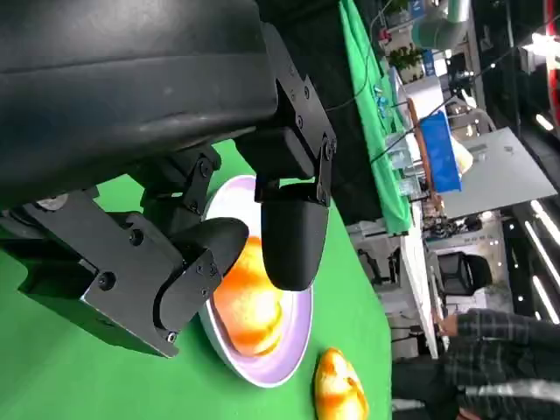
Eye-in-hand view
Input: For point <456, 166> and point <52, 402>, which is farther from the camera?
Output: Point <456, 166>.
Input: distance from camera to point <45, 356>?
Output: Approx. 6.5 in.
Input: Which is the more distant of point <193, 346> and point <415, 186>?
Output: Point <415, 186>.
Input: How far away does point <516, 129> sit from the point where this was shot?
Output: Approx. 166.0 in.
